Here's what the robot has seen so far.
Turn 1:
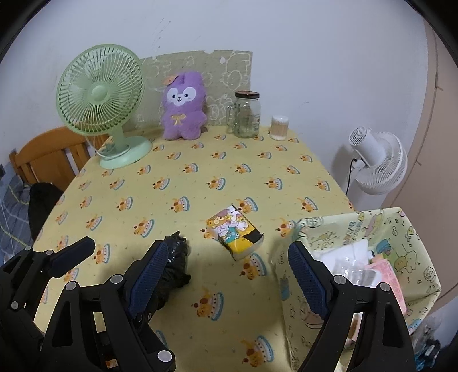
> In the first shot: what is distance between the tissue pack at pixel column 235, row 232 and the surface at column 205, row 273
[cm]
6.9
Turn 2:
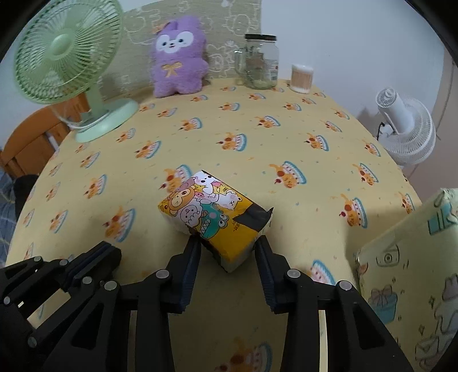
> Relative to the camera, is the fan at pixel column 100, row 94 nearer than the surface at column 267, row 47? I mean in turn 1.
yep
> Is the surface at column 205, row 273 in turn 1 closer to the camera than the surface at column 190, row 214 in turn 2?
nope
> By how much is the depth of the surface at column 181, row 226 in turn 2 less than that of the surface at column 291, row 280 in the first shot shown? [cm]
3.4
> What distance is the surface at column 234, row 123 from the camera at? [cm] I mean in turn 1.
51.2
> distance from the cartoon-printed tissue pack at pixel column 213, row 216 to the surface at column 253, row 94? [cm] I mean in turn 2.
32.9
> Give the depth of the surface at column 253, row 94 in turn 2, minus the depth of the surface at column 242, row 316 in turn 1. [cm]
16.0
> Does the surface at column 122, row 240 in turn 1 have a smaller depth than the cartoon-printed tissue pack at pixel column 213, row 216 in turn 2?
nope
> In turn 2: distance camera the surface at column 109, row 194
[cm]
17.4
